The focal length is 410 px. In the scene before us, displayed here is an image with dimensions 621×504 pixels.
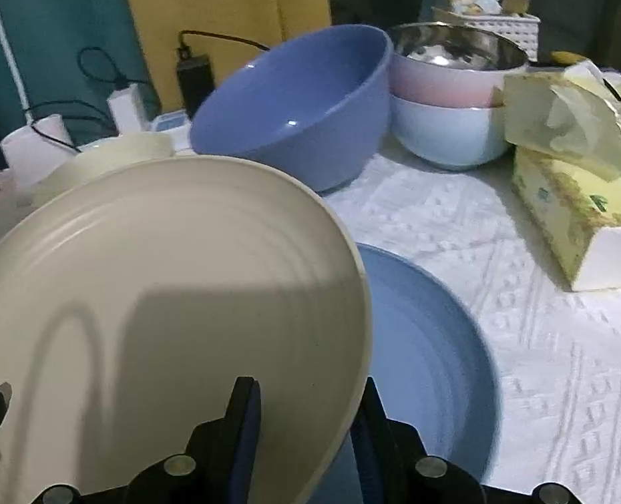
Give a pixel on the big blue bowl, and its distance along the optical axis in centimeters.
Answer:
(296, 101), 35.4 centimeters

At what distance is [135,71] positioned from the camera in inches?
18.19

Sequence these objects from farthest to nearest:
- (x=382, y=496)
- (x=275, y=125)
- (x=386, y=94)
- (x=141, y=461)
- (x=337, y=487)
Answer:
(x=275, y=125), (x=386, y=94), (x=337, y=487), (x=141, y=461), (x=382, y=496)

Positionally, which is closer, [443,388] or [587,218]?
[443,388]

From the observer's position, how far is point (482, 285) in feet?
0.737

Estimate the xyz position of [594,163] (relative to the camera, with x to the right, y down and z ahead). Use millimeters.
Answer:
(171, -57, 202)

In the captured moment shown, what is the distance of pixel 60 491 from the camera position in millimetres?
60

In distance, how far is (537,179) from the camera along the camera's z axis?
0.243 meters

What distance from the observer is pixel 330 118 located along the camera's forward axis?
0.230 m

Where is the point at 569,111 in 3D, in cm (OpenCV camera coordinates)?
(15.5, -8.7, 20.2)

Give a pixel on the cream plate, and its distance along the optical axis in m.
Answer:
(149, 325), 0.156 m

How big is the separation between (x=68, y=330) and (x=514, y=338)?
21.7 cm

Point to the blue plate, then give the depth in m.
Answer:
[435, 350], 0.178 m

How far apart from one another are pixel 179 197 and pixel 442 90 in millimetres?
188

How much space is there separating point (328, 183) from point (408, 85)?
93mm

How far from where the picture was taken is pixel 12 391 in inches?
5.29

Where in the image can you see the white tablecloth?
[575,350]

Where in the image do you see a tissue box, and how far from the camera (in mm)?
(608,217), 177 mm

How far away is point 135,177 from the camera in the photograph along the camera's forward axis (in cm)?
20.0

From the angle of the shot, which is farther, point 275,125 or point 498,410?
point 275,125

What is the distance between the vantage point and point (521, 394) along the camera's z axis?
0.167 m

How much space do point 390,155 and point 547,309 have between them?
204mm

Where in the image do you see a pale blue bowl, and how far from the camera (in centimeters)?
[449,116], 27.1 centimeters
